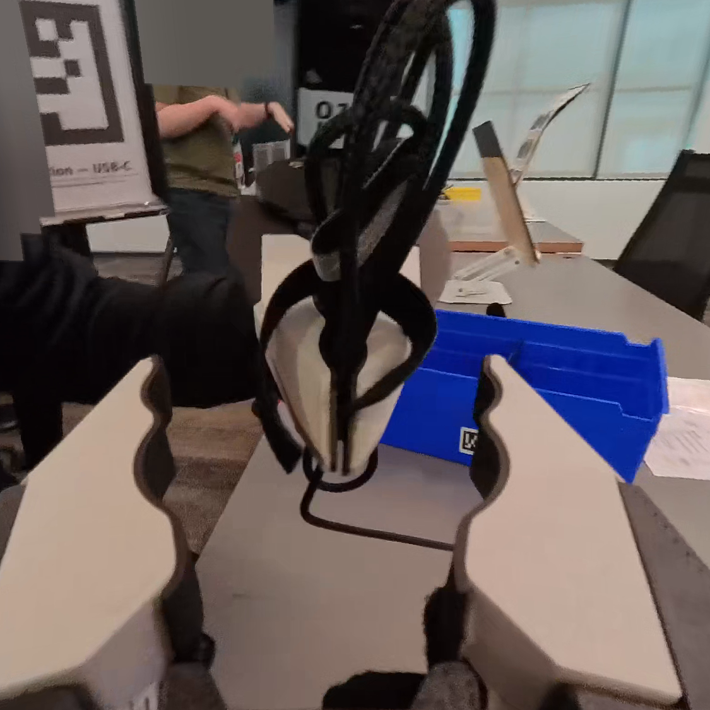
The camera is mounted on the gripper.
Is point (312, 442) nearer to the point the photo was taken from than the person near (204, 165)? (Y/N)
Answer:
Y
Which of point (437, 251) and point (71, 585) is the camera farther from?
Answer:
point (437, 251)
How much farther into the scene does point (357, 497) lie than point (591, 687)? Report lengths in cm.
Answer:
40.7 centimetres
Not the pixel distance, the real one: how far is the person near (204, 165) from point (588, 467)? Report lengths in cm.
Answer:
191.1 centimetres
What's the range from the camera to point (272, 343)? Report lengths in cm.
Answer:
16.8 centimetres
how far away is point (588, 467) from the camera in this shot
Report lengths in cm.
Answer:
9.3 centimetres
